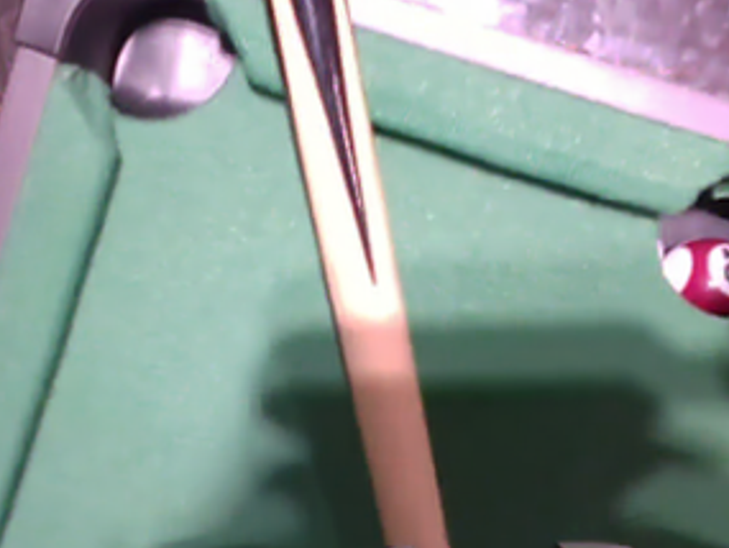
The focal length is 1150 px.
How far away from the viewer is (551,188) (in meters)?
0.282

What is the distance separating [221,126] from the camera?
0.282m

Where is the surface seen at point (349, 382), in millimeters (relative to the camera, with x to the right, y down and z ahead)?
(-4, 25, 269)

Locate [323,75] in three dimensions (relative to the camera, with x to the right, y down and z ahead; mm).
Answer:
(-9, -43, 252)

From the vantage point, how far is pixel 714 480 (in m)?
0.286

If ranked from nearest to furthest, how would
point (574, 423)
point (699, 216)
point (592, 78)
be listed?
point (592, 78), point (574, 423), point (699, 216)

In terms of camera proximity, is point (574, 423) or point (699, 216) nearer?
point (574, 423)

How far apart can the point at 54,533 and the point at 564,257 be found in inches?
5.72

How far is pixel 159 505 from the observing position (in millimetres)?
289

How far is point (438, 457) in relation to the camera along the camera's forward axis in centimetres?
28.6

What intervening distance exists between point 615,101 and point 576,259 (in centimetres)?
4.0

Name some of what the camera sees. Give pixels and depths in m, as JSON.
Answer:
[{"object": "cue", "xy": [346, 234], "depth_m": 0.259}, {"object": "maroon ball", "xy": [722, 267], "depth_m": 0.307}]

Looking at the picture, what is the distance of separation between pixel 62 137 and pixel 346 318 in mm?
79

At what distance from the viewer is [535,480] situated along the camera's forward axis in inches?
11.29

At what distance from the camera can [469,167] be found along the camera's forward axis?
0.921 ft

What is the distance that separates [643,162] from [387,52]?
62 mm

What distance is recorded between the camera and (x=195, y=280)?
0.285 metres

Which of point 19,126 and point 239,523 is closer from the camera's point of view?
point 19,126
